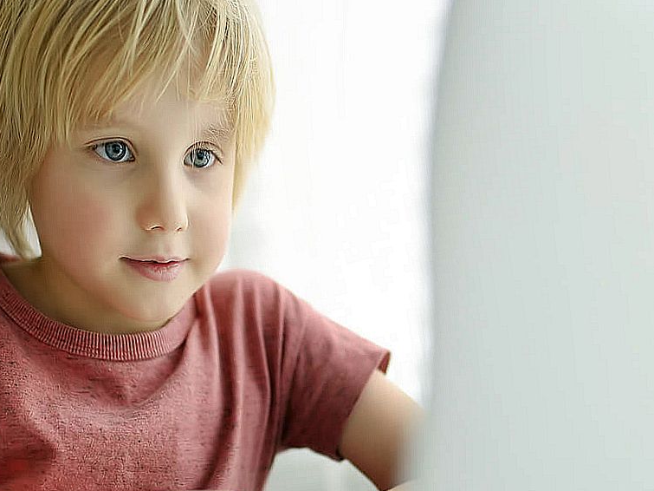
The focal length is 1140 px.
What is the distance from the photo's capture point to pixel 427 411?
29 centimetres

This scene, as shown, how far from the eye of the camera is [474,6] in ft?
0.99

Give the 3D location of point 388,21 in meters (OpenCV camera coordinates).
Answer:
(0.07, -0.24, 1.24)

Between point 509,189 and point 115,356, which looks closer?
point 509,189

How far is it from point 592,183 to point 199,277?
1.70 ft

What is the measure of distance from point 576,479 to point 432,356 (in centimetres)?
7

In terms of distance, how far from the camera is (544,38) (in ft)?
1.03

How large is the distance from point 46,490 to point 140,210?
8.3 inches

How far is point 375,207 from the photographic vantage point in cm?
123

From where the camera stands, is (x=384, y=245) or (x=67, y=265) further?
(x=384, y=245)

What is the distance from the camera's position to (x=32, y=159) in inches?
31.3

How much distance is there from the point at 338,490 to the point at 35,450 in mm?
466

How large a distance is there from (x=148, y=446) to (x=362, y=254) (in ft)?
1.44

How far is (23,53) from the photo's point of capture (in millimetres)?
803

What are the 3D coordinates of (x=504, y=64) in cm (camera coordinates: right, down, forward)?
(5, -5, 31)

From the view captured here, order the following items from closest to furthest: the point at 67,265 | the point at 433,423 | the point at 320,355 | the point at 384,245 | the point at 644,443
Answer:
the point at 433,423
the point at 644,443
the point at 67,265
the point at 320,355
the point at 384,245

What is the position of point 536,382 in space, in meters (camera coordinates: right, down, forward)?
(0.06, 0.04, 0.31)

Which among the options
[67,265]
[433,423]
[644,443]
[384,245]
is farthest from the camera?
[384,245]

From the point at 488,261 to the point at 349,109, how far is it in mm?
945

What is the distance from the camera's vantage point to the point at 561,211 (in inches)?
12.5

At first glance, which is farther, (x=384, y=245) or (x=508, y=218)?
(x=384, y=245)

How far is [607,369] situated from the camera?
334 millimetres

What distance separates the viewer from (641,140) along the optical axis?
0.34 metres
